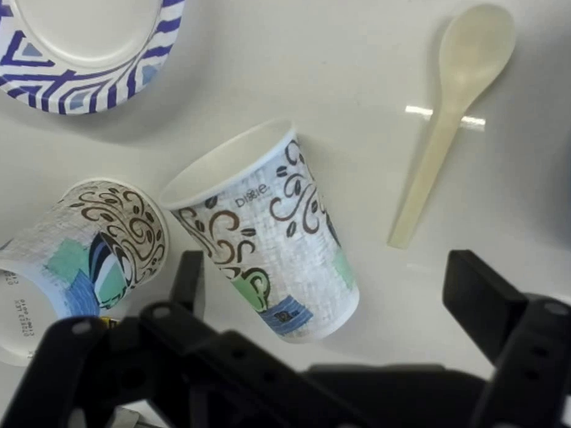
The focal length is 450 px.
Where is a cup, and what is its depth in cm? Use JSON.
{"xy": [243, 201], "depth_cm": 22.5}
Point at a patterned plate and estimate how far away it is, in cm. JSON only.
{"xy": [63, 88], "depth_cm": 27.1}
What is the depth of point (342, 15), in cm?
25.1
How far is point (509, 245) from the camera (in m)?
0.275
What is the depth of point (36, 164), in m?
0.322
